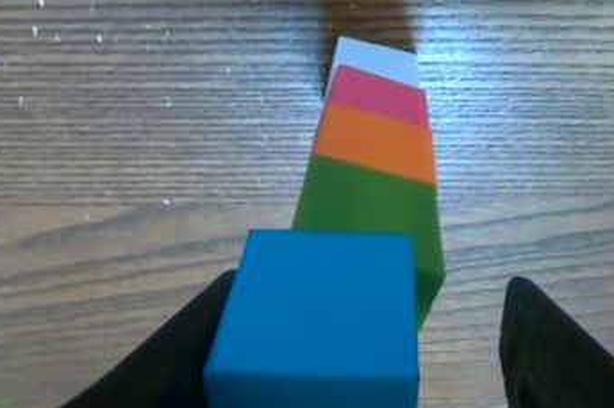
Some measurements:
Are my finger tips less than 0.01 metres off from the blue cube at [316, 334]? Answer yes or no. no
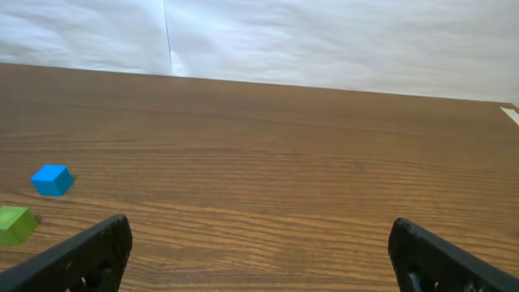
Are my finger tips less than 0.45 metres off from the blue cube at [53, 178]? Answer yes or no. yes
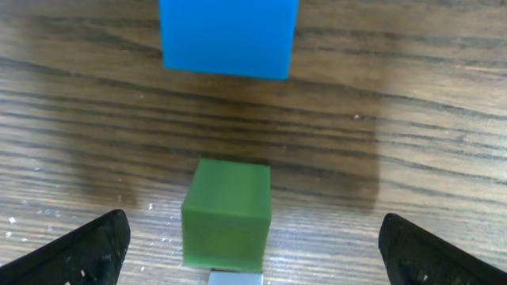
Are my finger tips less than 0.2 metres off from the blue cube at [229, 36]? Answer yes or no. yes
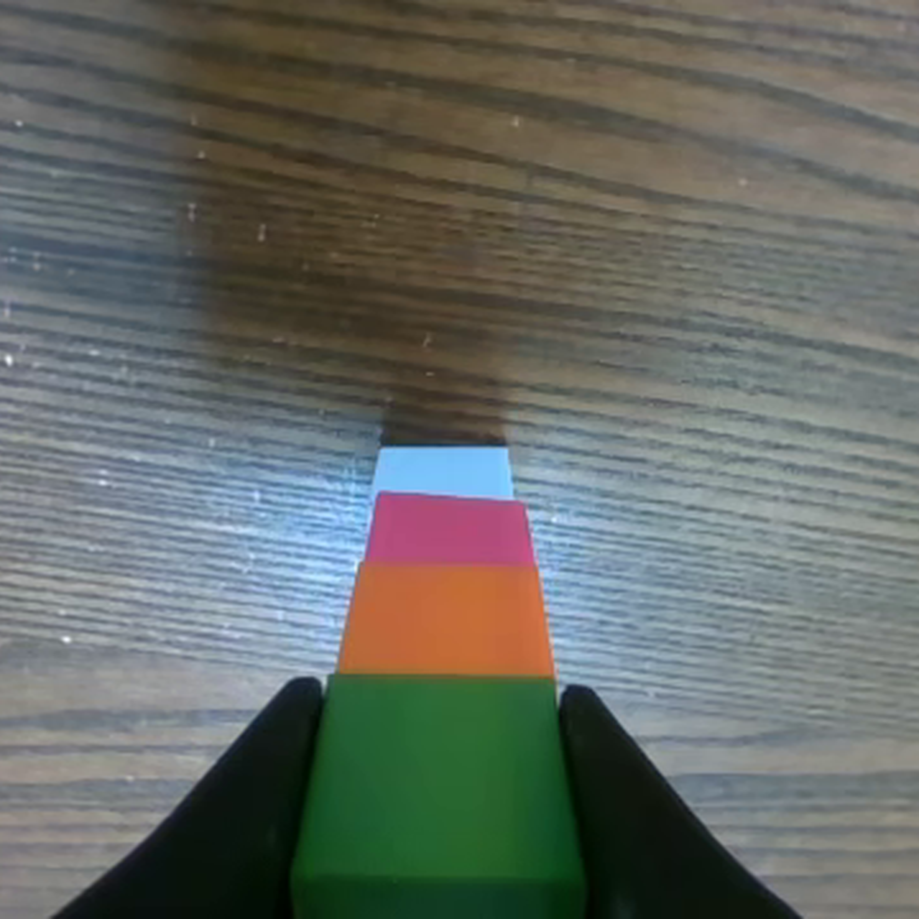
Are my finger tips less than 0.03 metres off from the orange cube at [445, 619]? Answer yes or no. yes
